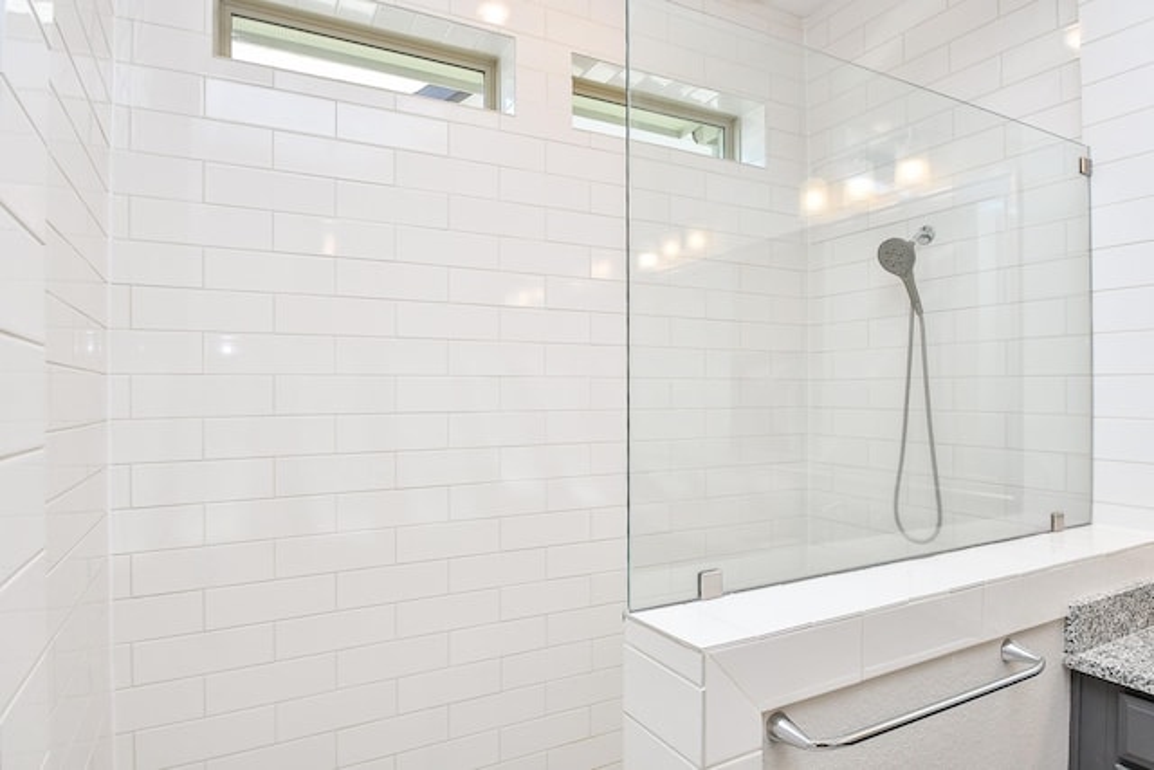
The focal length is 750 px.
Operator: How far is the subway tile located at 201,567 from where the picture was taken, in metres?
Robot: The depth is 2.055 metres.
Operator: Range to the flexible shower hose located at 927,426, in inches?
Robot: That's 79.2 inches.
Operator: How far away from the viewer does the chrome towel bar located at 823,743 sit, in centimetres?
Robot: I'd say 135.0 centimetres.
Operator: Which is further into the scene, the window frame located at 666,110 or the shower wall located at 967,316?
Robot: The shower wall is deeper.
